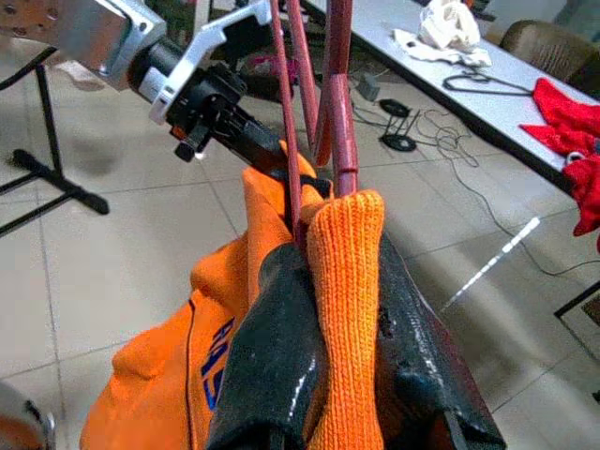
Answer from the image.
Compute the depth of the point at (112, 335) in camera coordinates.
~35.7 inches
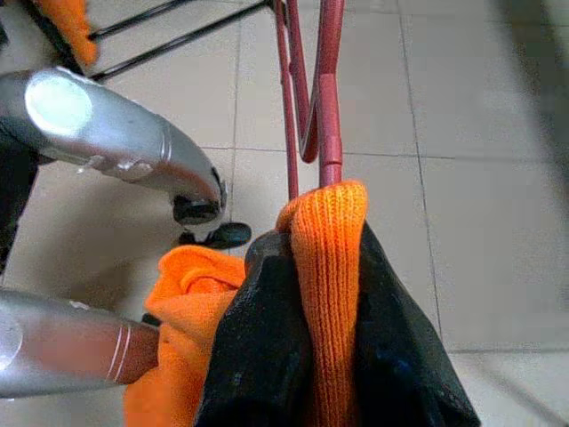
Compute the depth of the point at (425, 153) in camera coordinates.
~39.9 inches
